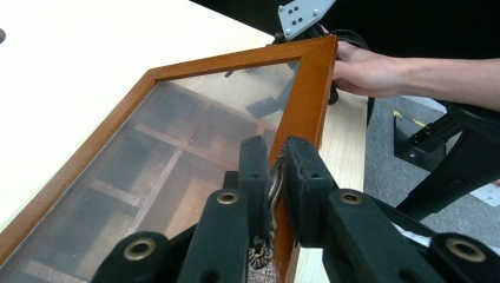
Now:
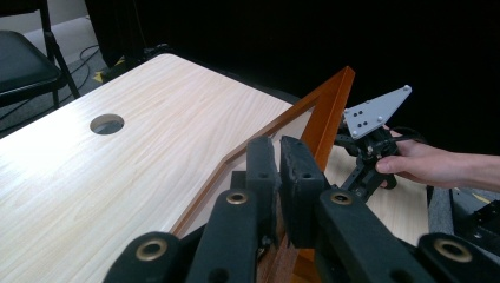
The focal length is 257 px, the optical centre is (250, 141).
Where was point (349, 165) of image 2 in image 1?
[291, 81]
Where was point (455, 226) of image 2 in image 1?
[395, 149]
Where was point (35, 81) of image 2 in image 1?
out of view
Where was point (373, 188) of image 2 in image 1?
hidden
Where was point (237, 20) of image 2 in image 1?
out of view
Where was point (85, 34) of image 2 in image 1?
out of view
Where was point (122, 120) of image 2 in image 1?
[1, 32]
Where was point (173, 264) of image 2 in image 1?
on the gripper
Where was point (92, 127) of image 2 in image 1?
out of view
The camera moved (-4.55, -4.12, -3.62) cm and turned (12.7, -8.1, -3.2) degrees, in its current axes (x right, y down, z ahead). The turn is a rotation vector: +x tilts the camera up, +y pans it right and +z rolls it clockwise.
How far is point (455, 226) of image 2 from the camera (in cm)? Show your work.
Match in image 1: (395, 149)
Lens distortion: small
With the camera's turn undone = (395, 149) rotated by (-12.7, 8.1, 3.2) degrees = (452, 222)
Disparity in y = 222 − 226 = -4 px, too small to triangulate
Depth ≈ 132.8 cm
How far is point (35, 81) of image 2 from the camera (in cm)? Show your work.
Match in image 1: out of view, so can't triangulate
Depth ≈ 80.1 cm
